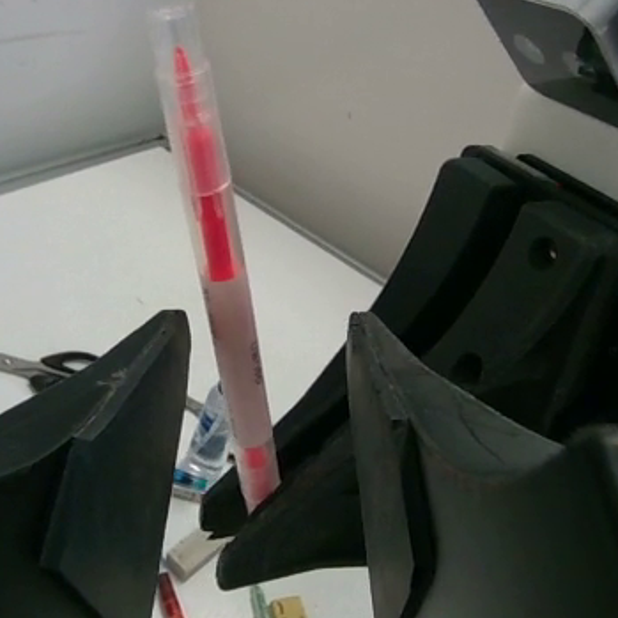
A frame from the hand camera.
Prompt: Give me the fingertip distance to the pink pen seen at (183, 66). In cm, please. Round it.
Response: 6

